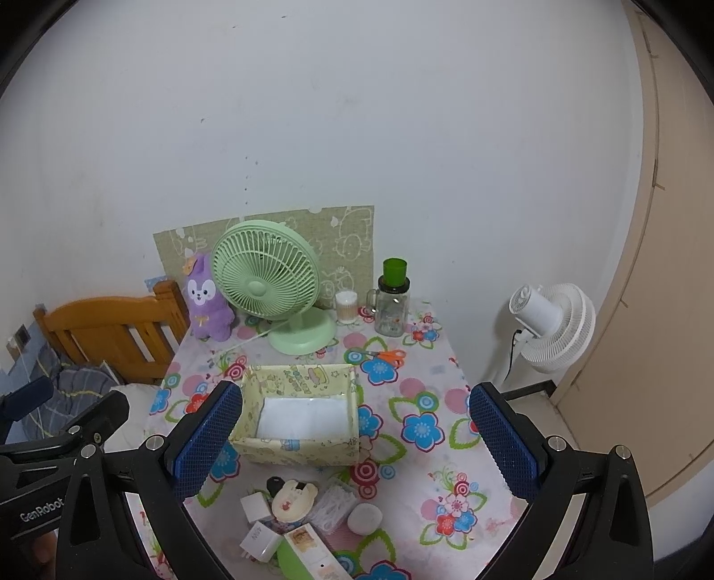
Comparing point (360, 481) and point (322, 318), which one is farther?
point (322, 318)

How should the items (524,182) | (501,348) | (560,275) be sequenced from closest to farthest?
(524,182)
(560,275)
(501,348)

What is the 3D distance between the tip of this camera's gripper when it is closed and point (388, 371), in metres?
0.472

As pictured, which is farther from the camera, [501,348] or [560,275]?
[501,348]

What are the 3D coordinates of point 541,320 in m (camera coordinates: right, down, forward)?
(0.533, 0.042, 0.652)

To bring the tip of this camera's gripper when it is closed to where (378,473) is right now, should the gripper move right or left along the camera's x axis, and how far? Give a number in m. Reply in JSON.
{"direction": "right", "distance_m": 0.038}

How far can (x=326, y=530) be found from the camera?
0.298 m

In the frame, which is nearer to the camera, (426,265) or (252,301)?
(252,301)

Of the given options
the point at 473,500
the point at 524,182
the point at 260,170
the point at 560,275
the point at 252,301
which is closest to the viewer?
the point at 473,500

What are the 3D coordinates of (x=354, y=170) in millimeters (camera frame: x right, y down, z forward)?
(-1, -309, 575)

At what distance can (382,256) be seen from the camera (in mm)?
712

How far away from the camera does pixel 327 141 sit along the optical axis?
530 mm

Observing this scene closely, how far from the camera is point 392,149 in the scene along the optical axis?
0.552 metres

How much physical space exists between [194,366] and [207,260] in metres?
0.272

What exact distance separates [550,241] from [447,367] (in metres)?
0.574

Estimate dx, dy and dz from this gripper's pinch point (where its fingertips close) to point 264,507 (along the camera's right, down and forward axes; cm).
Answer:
(-13.9, 27.3, 19.1)

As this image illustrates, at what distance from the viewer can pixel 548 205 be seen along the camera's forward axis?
0.648 m

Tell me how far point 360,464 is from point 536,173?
0.841m

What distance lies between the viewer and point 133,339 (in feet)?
2.505

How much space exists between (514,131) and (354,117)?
42.1 cm

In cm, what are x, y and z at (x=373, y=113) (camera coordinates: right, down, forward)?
(4.2, -42.3, 50.0)

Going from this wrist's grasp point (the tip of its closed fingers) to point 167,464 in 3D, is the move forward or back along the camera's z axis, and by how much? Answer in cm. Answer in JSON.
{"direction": "back", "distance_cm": 7.3}

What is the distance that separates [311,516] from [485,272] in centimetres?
76.9

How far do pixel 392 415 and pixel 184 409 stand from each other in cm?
44.4

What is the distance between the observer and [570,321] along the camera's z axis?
0.602 metres

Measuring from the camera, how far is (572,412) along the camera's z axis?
1032mm

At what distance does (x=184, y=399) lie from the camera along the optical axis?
0.509m
